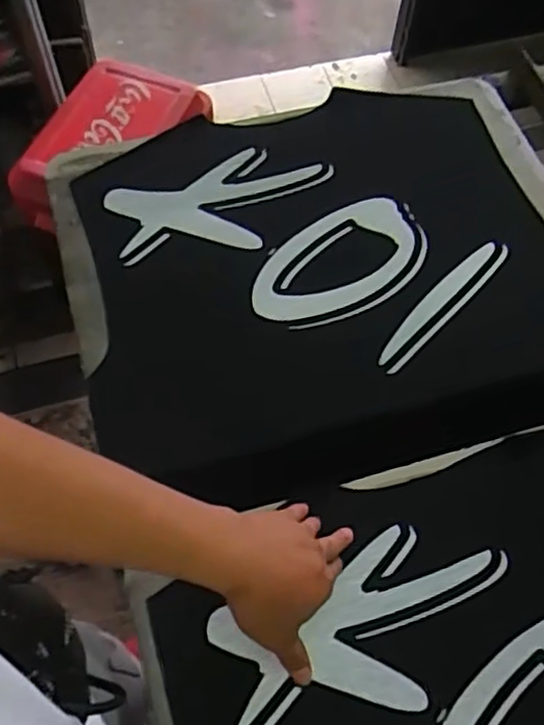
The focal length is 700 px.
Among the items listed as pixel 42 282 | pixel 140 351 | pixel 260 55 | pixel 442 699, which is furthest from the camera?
pixel 260 55

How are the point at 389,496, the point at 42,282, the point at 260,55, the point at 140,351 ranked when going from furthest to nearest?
the point at 260,55 → the point at 42,282 → the point at 140,351 → the point at 389,496

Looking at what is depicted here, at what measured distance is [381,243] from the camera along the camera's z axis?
2.439 ft

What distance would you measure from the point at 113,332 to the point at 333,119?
36.2 cm

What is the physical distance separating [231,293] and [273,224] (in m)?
0.10

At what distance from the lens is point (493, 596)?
1.913 ft

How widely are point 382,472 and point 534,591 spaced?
15.9 cm

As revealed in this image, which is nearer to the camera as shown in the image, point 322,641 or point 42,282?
point 322,641

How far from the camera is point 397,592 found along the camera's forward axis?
1.914 feet

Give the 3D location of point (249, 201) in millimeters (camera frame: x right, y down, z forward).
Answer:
(-25, -179, 769)

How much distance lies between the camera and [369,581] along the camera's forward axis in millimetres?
587

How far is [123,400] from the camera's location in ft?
2.16

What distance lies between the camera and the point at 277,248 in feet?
2.43

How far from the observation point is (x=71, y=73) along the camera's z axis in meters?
1.73

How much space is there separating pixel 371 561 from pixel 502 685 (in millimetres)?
138

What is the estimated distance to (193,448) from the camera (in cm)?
63.6

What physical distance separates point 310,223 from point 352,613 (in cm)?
40.1

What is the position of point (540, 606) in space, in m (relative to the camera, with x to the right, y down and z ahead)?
(0.223, 0.203, 0.579)

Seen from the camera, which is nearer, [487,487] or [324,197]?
[487,487]

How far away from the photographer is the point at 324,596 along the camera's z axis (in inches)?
19.67

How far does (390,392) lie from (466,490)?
0.11 meters

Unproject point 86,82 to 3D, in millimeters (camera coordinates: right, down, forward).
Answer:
(-420, -635, 1576)

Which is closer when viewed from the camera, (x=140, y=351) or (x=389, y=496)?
(x=389, y=496)
